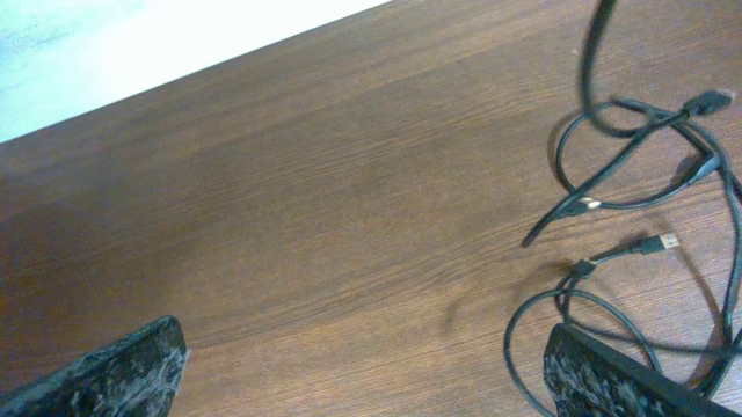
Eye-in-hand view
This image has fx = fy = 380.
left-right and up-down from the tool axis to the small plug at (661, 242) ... 29cm to the right, then 12cm down
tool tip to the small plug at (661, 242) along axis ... 25cm
